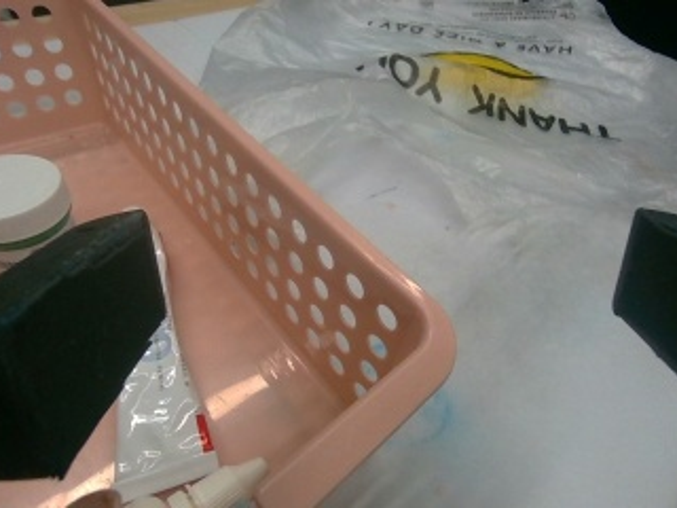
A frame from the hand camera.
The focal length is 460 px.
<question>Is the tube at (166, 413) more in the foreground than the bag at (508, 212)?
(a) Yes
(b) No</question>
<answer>a</answer>
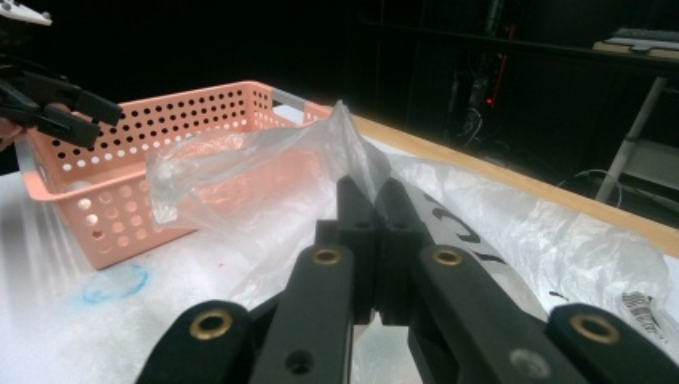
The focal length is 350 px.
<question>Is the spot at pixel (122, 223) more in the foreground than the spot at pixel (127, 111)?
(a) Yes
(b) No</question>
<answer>a</answer>
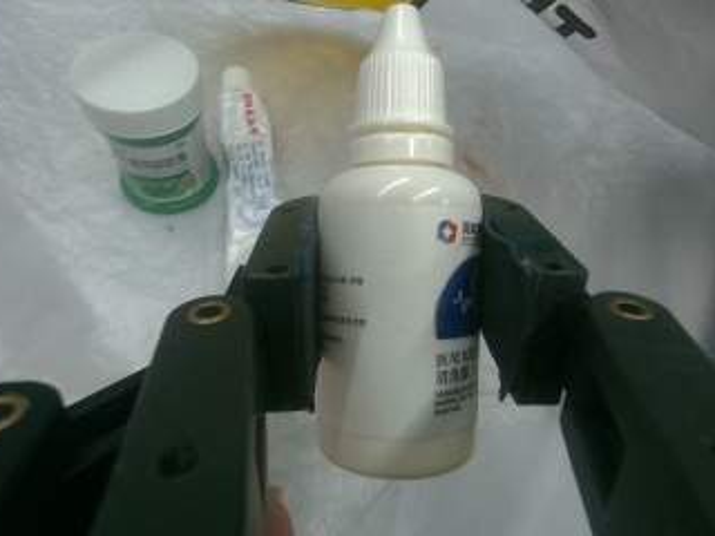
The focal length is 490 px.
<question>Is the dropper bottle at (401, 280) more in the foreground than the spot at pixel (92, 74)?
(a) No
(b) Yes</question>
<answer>b</answer>
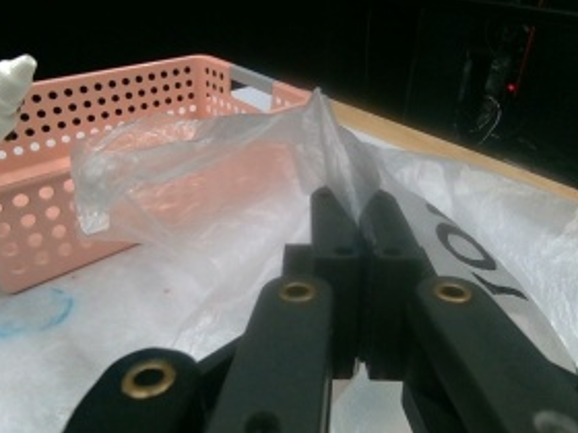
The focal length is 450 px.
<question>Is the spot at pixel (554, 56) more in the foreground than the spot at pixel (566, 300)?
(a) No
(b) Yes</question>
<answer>a</answer>
